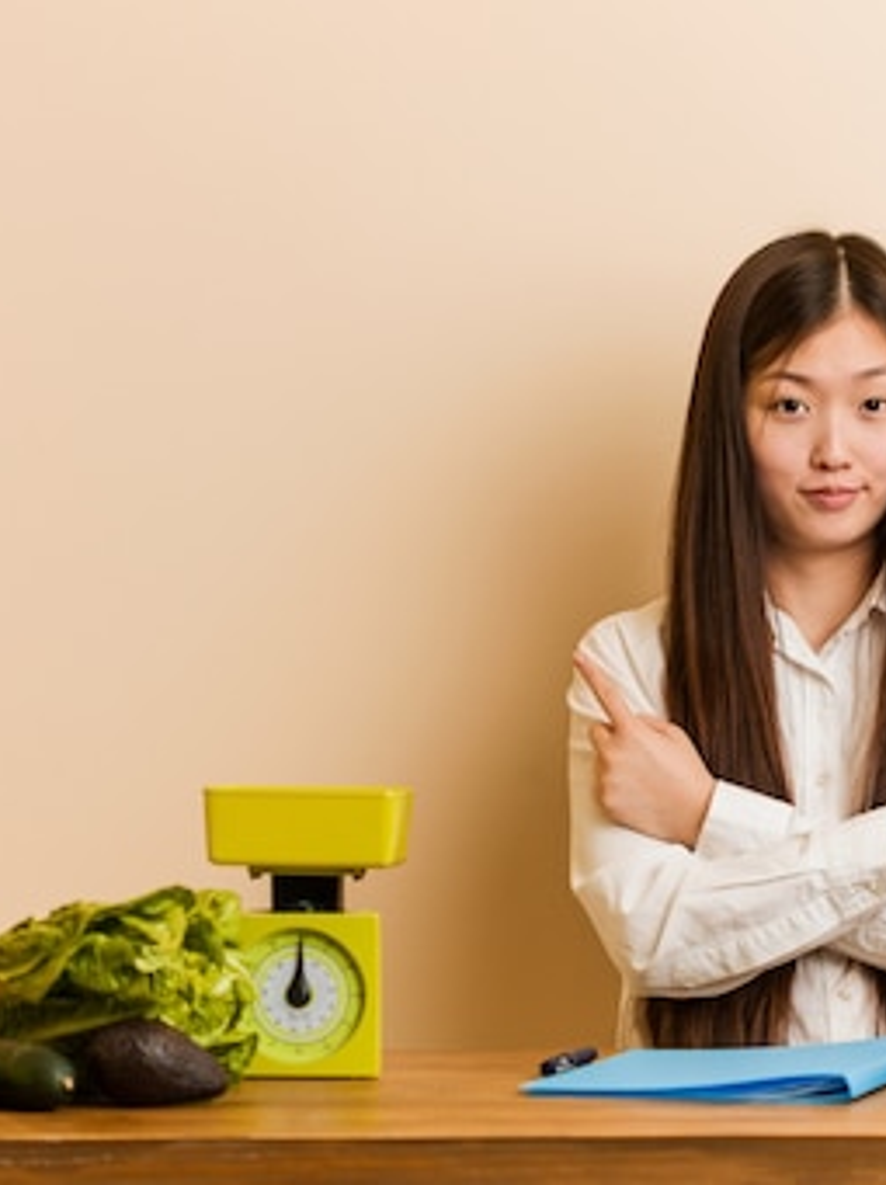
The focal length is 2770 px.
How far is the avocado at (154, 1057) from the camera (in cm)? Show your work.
Edges: (79, 1067), (227, 1067)
Actual size ≈ 11.2 cm
Apparent size = 227 − 79 = 148 px
Depth = focal length × actual size / apparent size = 2770 × 11.2 / 148 = 209.6 cm
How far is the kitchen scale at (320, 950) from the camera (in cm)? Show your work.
Edges: (307, 786), (307, 1078)
Actual size ≈ 25.3 cm
Apparent size = 1078 − 786 = 292 px
Depth = focal length × actual size / apparent size = 2770 × 25.3 / 292 = 240.0 cm
